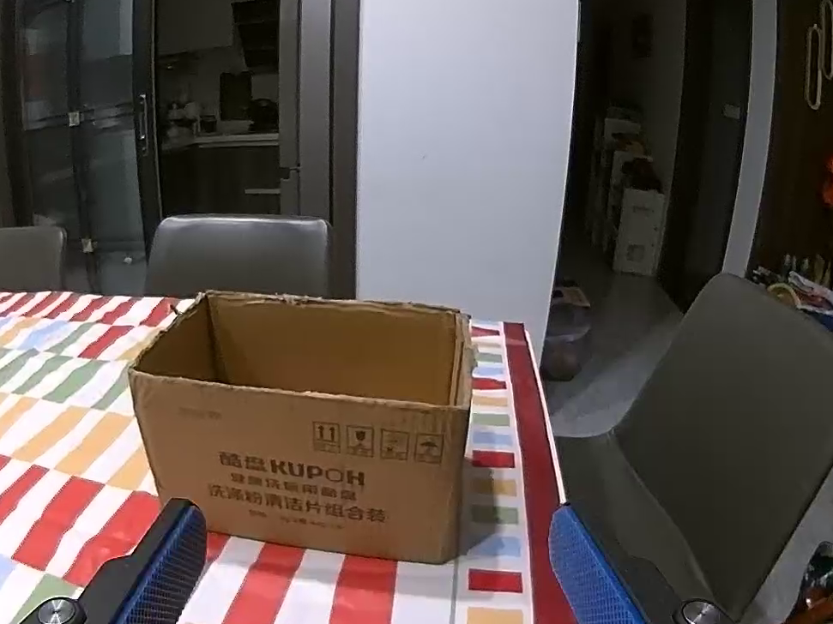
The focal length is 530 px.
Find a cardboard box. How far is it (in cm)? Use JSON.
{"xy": [306, 423], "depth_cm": 31.8}
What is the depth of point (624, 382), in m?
2.021
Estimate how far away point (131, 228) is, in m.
1.749
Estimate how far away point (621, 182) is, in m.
3.212
